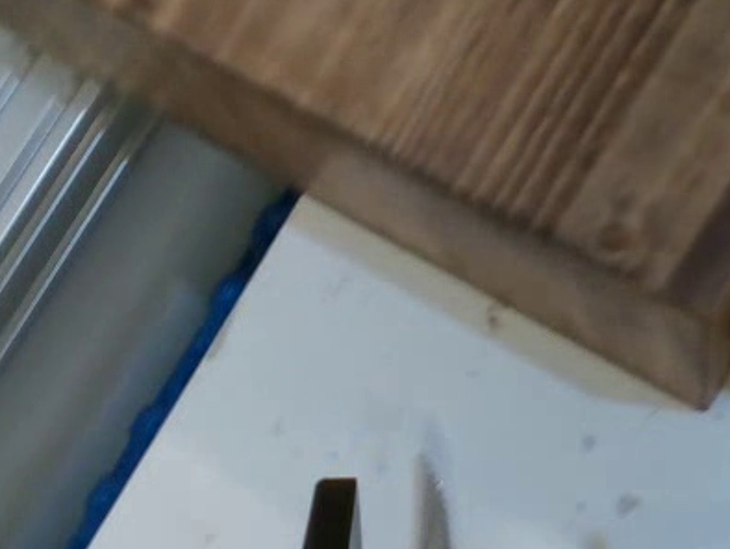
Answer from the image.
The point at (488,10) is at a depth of 34.1 centimeters.
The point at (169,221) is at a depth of 75.3 centimeters.
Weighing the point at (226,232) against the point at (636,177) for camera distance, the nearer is the point at (636,177).
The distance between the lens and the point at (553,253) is 32.4 centimeters.
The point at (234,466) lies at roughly 46.6 centimeters from the camera.
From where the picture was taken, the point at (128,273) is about 77.7 centimeters away.
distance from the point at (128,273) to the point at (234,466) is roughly 33.9 centimeters
